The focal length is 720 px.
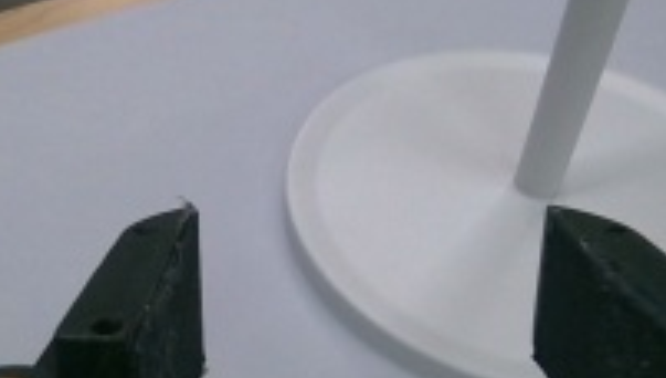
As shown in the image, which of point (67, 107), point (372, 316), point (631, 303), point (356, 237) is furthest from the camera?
point (67, 107)

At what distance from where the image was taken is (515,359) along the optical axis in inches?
9.42

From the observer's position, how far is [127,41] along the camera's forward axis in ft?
1.299

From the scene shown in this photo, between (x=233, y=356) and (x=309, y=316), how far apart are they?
0.032 metres

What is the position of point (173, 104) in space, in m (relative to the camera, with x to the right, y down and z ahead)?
(-0.079, -0.041, 0.353)

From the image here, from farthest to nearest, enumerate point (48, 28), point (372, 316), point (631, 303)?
point (48, 28), point (372, 316), point (631, 303)

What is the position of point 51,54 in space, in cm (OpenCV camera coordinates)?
(-15.2, -7.2, 38.3)

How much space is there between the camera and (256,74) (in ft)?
1.235

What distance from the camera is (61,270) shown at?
26.9 centimetres

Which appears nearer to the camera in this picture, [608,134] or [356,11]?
[608,134]

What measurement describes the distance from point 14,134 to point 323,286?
0.170 metres

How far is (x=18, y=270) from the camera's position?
26.8 centimetres

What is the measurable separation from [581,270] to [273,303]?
18.2 cm

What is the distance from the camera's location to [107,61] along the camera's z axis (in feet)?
1.251

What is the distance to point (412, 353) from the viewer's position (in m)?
0.243

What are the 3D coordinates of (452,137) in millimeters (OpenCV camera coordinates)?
(53, -23, 331)

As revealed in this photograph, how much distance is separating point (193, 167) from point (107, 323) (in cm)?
24.9

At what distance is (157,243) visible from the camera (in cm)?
9.0

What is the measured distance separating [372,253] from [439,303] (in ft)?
0.104

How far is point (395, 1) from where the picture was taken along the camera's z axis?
1.454 ft

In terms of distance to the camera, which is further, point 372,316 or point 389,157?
point 389,157

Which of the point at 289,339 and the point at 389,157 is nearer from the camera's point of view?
the point at 289,339

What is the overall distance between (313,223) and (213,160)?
0.220ft
